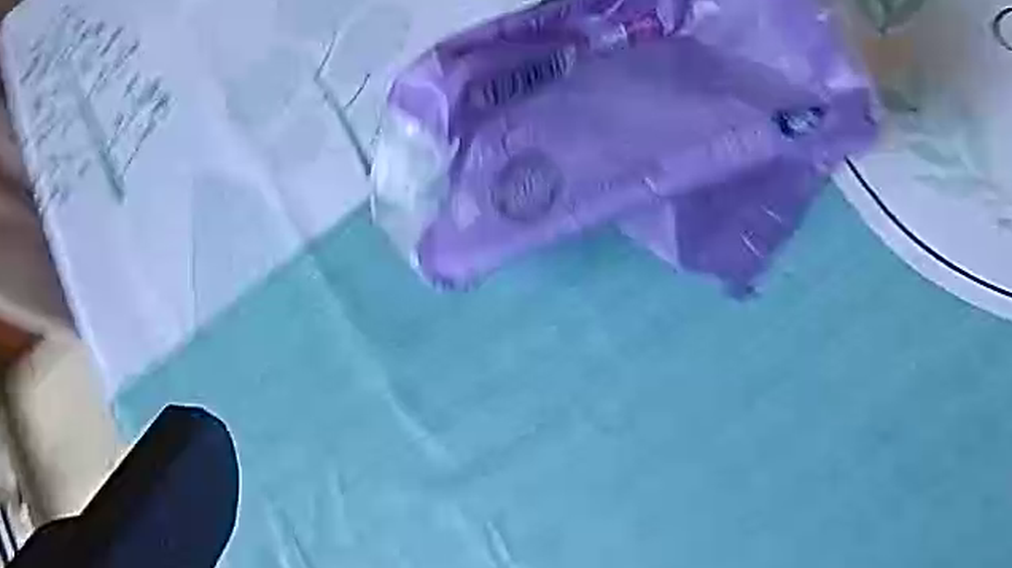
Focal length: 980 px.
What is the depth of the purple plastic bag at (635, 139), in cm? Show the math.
Actual size ≈ 13.7 cm
Edges: (423, 273), (835, 14)
Size in pixels = √((835 - 423)² + (273 - 14)²) = 487 px
Depth = focal length × actual size / size in pixels = 980 × 13.7 / 487 = 27.6 cm
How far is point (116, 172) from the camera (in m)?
0.371
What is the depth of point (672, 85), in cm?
27.3
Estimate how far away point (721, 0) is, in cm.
28.4
